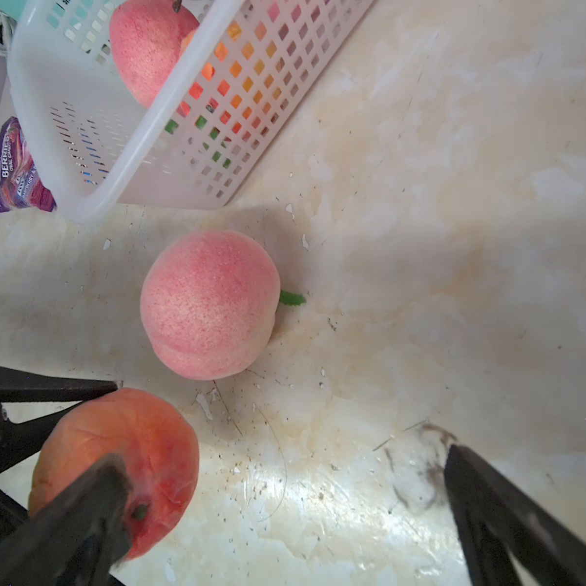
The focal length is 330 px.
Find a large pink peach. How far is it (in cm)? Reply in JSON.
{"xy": [209, 300], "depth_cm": 16.1}
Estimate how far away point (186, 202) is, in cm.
22.4
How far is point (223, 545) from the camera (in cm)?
21.6
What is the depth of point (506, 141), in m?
0.173
